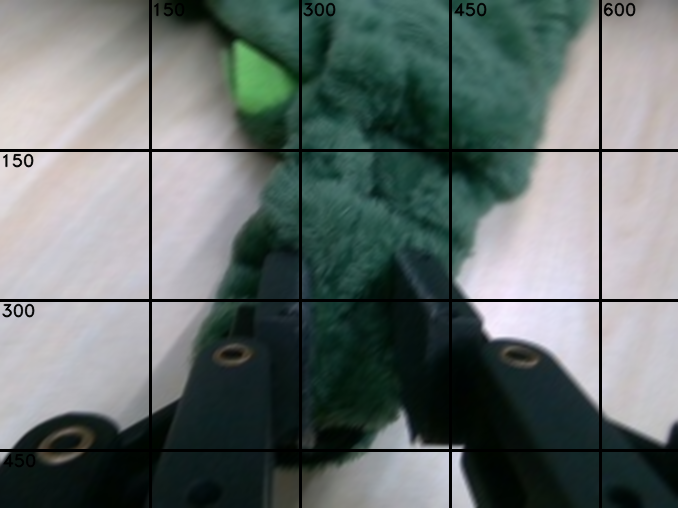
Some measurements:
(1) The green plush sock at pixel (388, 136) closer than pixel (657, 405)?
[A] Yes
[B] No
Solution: A
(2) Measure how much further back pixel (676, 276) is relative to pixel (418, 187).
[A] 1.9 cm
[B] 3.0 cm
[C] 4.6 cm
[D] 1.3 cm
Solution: C
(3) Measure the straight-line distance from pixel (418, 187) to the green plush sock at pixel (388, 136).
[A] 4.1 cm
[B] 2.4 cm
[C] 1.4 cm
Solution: C
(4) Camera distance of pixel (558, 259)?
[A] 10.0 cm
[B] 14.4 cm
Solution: B
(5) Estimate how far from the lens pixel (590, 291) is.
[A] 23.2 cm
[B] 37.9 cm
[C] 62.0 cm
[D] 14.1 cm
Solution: D
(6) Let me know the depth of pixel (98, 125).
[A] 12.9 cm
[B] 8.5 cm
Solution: A
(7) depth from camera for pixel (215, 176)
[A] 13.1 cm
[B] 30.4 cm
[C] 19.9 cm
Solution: A
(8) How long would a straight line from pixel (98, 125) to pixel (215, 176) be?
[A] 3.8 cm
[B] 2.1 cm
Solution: A
